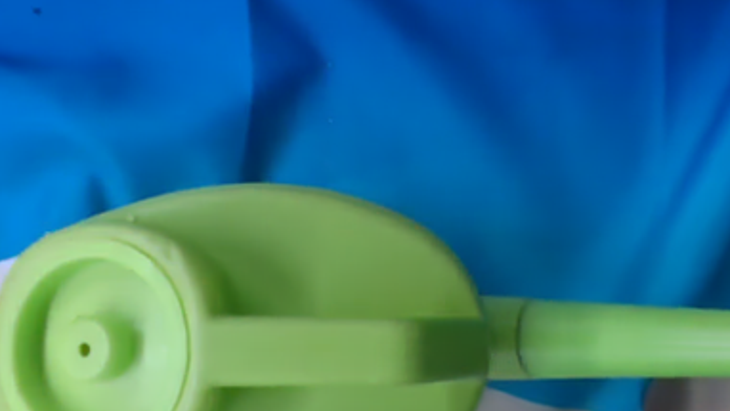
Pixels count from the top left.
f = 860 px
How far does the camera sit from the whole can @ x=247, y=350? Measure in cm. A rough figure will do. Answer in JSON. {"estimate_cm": 26}
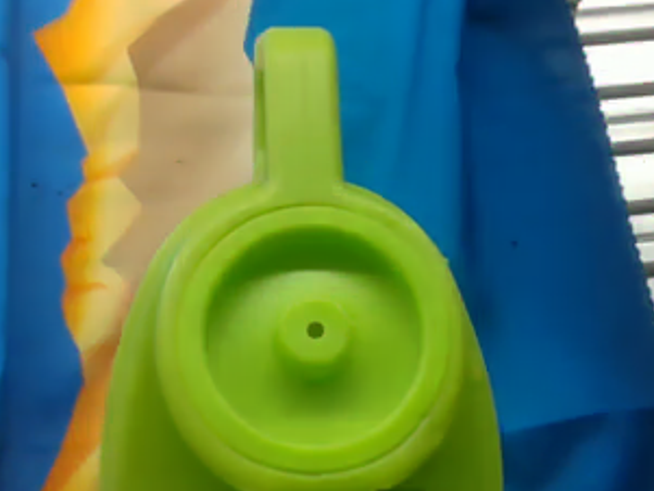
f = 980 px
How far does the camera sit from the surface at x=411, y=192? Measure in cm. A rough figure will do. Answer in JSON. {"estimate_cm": 56}
